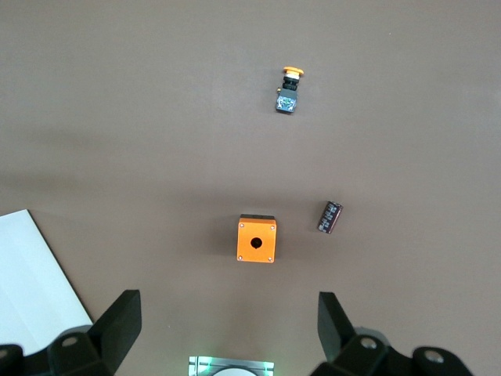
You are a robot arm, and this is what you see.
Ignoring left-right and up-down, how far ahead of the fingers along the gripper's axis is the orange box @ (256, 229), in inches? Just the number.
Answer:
15.9
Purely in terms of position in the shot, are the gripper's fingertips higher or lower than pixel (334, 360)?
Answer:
higher
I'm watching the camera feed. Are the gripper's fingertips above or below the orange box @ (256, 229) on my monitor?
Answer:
below
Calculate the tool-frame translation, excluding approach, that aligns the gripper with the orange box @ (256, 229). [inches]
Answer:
0.9 right, 2.5 down
